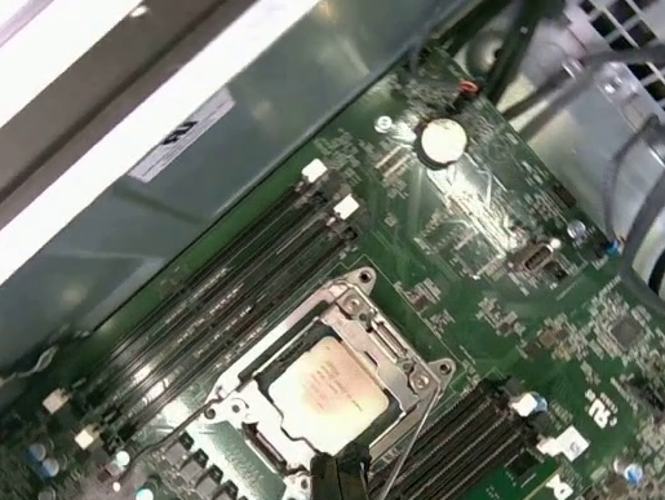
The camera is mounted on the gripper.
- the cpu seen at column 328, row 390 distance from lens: 22.5cm
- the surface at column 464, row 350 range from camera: 23.9cm
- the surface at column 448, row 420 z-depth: 23.3cm
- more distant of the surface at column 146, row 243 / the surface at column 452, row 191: the surface at column 452, row 191
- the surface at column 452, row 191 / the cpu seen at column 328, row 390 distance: 10.7cm
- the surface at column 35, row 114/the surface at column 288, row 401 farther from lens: the surface at column 288, row 401
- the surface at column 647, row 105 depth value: 25.7cm
